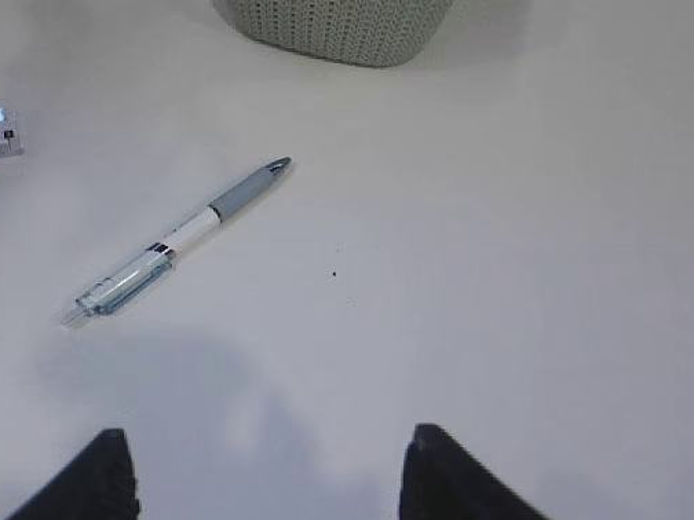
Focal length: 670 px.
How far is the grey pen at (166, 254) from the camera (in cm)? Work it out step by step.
Actual size ≈ 13.7 cm
Edges: (68, 324), (282, 173)
Size in the image = √((282 - 68)² + (324 - 173)²) = 262 px
Distance from the camera = focal length · actual size / size in the image = 670 · 13.7 / 262 = 35.0 cm
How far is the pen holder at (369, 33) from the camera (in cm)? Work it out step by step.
Actual size ≈ 11.1 cm
Edges: (245, 33), (433, 33)
Size in the image = 433 - 245 = 188 px
Distance from the camera = focal length · actual size / size in the image = 670 · 11.1 / 188 = 39.6 cm
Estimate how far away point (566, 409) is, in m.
0.320
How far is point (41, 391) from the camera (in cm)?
31.4
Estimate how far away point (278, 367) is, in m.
0.324
